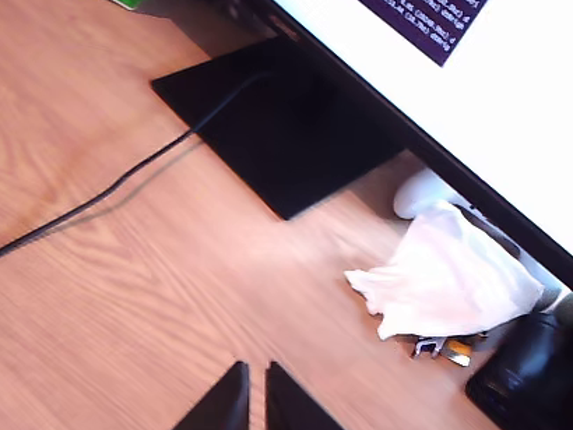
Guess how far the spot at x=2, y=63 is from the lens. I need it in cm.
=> approx. 53.5 cm
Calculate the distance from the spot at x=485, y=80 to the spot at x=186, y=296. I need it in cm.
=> approx. 24.6 cm
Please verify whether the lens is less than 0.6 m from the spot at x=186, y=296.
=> yep
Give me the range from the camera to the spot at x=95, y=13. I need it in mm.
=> approx. 622 mm
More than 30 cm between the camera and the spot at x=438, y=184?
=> yep
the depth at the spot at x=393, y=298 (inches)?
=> approx. 19.5 in
